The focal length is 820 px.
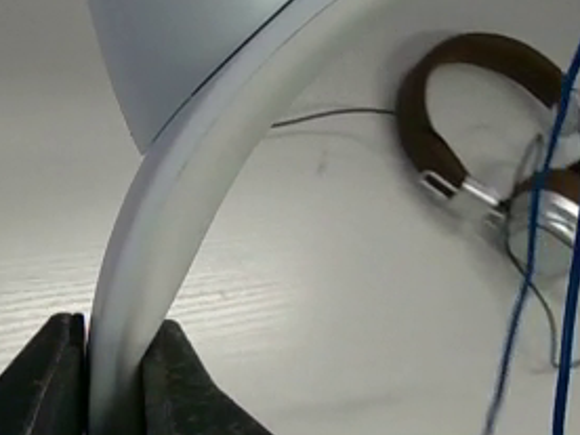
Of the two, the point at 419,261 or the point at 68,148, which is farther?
the point at 419,261

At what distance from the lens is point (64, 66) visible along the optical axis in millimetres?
529

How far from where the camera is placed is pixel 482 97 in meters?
0.678

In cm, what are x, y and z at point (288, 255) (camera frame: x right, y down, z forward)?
(-0.2, 2.5, 55.8)

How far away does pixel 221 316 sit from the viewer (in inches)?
20.57

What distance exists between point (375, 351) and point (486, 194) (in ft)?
0.438

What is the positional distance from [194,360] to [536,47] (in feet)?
2.177

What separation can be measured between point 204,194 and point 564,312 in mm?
573

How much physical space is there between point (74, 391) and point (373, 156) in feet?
1.683

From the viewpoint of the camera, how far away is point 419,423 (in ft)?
1.844

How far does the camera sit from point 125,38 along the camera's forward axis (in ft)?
0.415

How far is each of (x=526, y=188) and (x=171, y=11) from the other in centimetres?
52.0

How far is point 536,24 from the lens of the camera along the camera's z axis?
0.735 meters

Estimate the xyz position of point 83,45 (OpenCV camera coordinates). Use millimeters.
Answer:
(-138, -116, 540)

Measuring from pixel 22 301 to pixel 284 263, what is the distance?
0.582ft

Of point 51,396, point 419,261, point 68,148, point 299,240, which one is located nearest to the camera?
point 51,396

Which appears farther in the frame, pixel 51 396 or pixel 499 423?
pixel 499 423

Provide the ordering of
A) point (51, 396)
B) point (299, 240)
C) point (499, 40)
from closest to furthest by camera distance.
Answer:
point (51, 396) < point (299, 240) < point (499, 40)

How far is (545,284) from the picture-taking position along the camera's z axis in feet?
2.123

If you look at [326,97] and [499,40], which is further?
[499,40]

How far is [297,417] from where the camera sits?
20.61 inches

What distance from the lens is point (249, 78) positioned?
0.384 feet

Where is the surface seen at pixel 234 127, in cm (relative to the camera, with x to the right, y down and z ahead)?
(-0.8, -1.3, 11.8)
